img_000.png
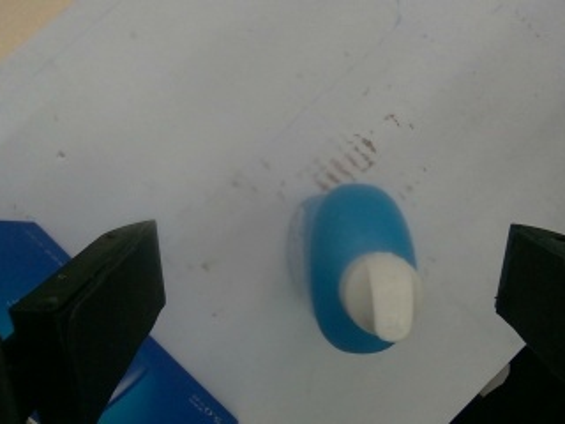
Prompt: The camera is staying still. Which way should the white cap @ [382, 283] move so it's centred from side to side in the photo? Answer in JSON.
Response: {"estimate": "left"}

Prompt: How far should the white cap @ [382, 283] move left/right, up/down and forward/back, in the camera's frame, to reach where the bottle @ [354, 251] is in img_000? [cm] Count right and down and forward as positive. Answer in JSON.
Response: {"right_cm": -0.8, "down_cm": -1.0, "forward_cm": 1.8}

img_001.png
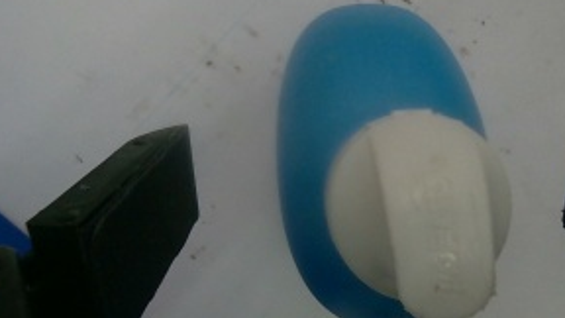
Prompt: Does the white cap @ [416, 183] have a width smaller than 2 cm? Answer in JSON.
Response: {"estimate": false}

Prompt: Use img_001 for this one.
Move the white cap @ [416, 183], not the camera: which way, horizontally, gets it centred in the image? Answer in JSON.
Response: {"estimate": "left"}

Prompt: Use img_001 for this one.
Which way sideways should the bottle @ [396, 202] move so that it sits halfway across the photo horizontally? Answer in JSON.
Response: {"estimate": "left"}

